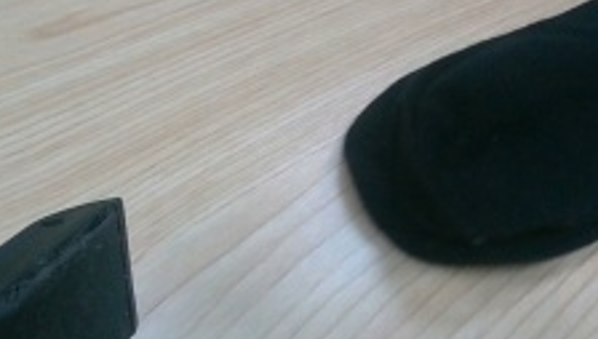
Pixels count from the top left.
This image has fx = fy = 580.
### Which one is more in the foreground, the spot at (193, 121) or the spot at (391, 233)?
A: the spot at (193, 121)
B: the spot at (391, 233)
B

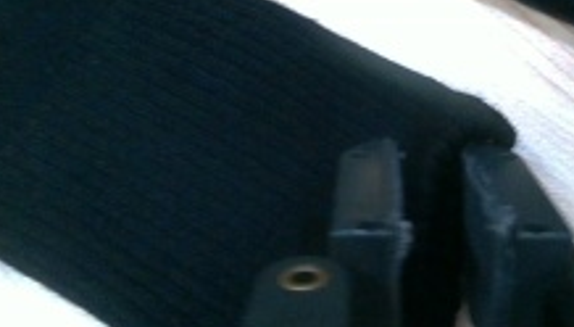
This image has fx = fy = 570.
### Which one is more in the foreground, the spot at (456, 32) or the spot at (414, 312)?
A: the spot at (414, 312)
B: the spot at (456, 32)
A

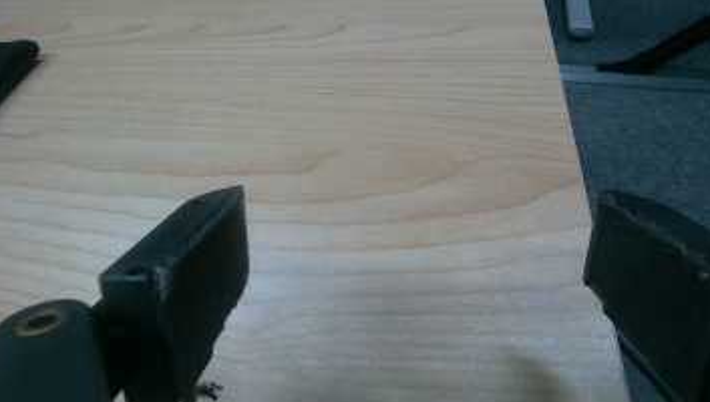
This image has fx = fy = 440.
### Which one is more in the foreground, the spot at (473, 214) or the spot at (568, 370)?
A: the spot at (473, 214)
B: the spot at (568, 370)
B

